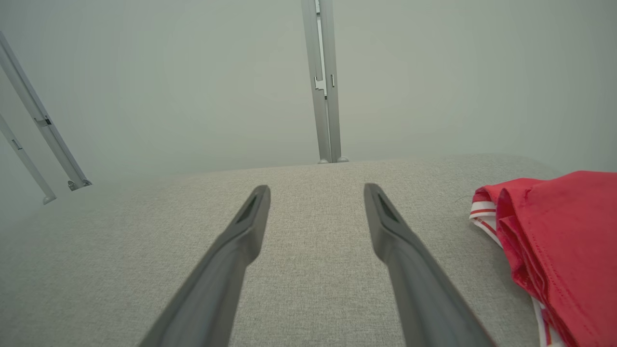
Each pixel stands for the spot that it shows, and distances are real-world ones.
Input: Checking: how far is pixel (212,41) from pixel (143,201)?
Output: 19.2 in.
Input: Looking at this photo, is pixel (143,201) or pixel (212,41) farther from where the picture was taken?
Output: Pixel (212,41).
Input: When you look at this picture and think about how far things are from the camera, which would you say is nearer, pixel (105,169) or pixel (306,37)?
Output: Pixel (306,37).
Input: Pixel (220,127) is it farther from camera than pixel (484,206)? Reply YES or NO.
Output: YES.
